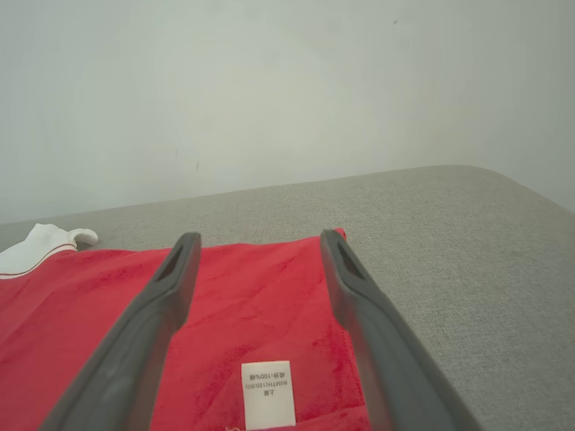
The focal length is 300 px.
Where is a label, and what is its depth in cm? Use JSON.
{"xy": [267, 394], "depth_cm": 15.5}
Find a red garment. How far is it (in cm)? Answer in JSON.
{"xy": [63, 332], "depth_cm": 23.2}
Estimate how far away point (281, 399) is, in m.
0.15
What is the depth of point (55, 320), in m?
0.24
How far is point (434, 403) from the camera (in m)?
0.05
